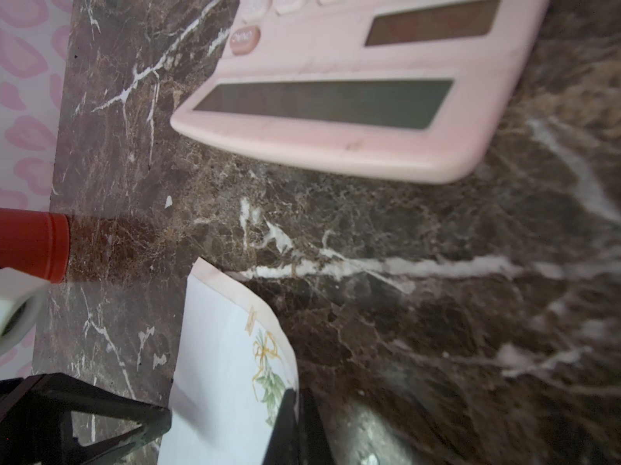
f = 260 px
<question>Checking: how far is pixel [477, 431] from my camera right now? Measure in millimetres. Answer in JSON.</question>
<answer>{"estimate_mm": 83}</answer>
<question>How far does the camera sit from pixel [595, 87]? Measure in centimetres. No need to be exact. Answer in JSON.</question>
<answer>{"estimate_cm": 7}</answer>
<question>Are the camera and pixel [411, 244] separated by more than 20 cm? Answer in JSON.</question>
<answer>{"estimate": false}</answer>
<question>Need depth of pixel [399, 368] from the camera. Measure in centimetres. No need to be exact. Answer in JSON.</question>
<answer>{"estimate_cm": 10}</answer>
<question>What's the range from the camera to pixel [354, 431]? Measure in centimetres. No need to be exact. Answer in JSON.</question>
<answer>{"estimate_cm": 10}</answer>
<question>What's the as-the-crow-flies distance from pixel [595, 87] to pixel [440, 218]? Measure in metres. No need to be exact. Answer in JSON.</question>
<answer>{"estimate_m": 0.05}</answer>
